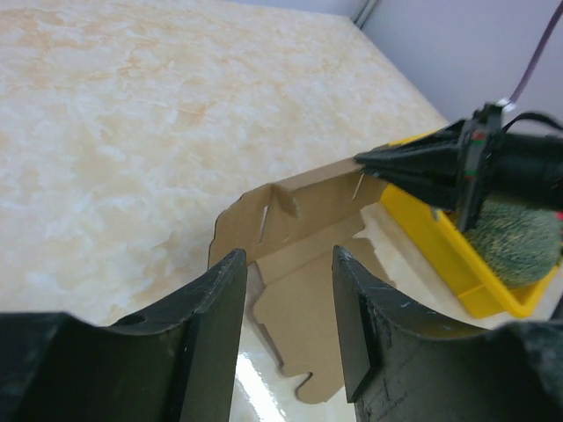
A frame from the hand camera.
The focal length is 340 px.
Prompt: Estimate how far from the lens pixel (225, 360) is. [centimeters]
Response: 10.2 centimeters

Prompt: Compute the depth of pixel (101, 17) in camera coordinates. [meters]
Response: 0.431 meters

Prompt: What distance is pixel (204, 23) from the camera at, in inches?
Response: 20.8 inches

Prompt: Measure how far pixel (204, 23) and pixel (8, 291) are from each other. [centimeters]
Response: 46.0 centimeters

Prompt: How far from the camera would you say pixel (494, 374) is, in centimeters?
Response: 3.6 centimeters

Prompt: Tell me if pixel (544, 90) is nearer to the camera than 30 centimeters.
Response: no

